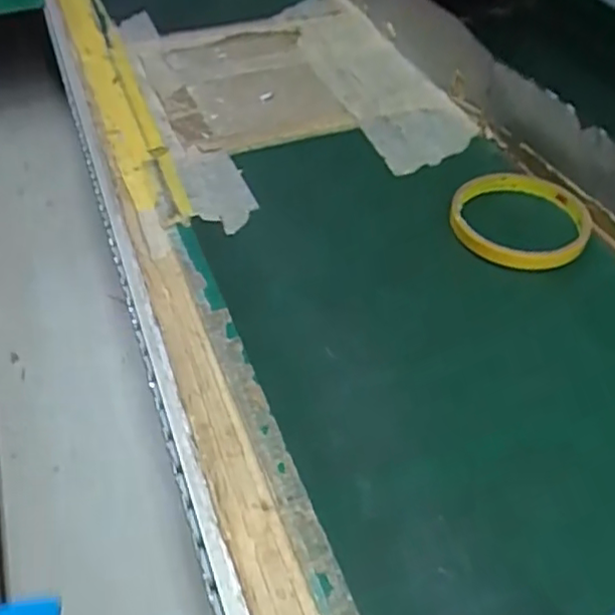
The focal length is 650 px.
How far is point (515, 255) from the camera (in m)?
0.401
